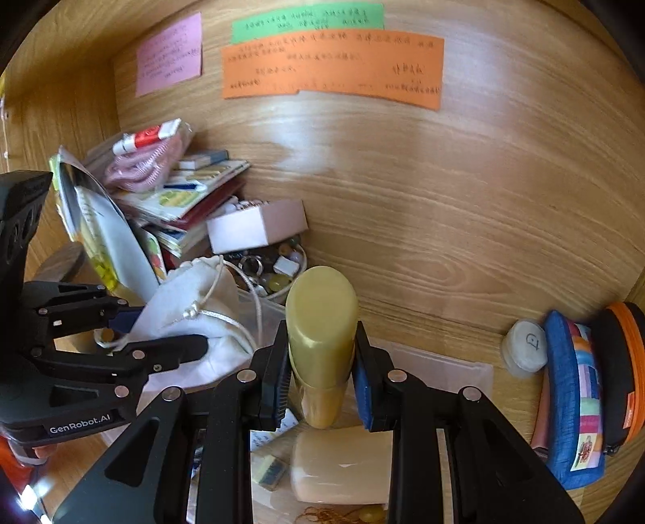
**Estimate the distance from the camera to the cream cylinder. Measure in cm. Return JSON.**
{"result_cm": 10.6}

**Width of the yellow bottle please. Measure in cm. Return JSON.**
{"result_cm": 2.3}

